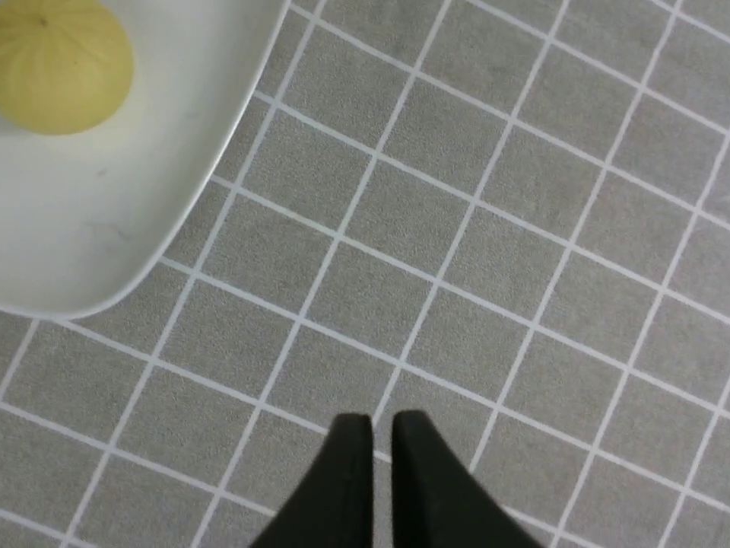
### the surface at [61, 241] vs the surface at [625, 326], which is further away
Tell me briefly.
Farther: the surface at [625, 326]

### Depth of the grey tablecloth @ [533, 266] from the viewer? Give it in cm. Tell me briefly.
Roughly 31.3 centimetres.

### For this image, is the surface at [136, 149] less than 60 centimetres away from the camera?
yes

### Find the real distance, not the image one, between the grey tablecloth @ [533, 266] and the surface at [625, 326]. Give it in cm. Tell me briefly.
It comes to 5.1 centimetres.

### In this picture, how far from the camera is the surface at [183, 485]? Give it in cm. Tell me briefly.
Its depth is about 28.6 centimetres.

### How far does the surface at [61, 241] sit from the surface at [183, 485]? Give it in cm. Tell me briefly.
Roughly 11.1 centimetres.

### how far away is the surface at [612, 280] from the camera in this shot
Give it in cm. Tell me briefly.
That's 31.8 centimetres.

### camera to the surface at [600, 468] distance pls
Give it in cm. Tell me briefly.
Roughly 31.4 centimetres from the viewpoint.

